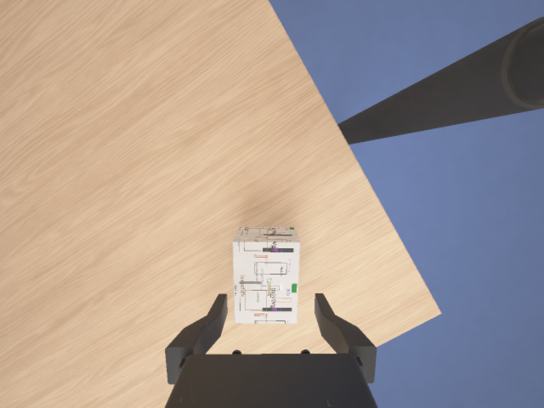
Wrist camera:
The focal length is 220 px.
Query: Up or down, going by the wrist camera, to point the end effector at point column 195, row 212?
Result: Up.
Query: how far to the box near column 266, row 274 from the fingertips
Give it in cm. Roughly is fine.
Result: 7 cm.
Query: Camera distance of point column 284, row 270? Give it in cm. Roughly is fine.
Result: 24 cm.
